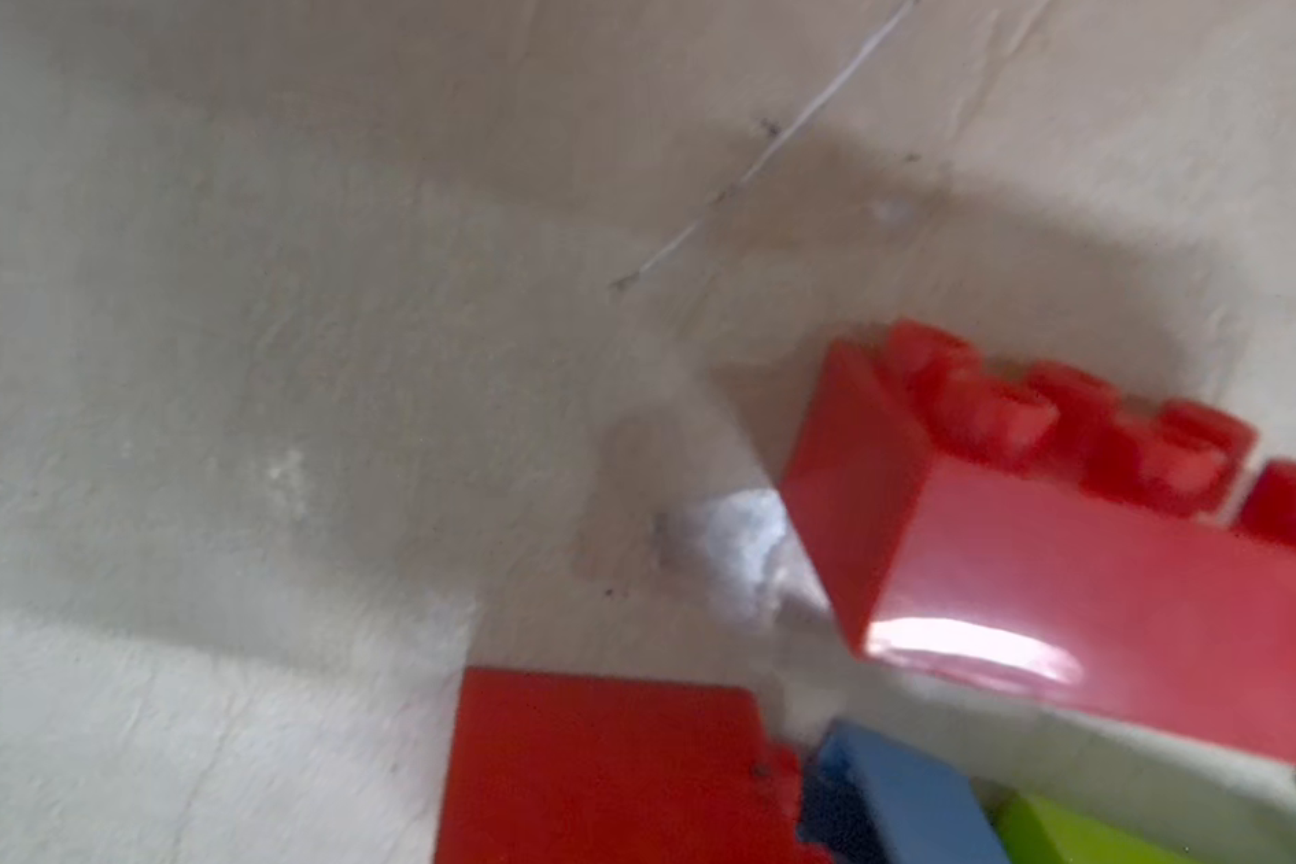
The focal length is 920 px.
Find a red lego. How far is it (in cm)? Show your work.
Position in the image: (1005, 517)
Opposite edges: (1059, 707), (1141, 417)
Span in the image = sqrt((1141 - 1059)^2 + (707 - 417)^2) = 301 px
Actual span ≈ 2.6 cm
Depth = focal length * actual span / span in the image = 920 * 2.6 / 301 = 7.9 cm
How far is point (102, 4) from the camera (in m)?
0.09
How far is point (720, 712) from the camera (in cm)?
11.6
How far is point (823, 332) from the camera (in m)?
0.10
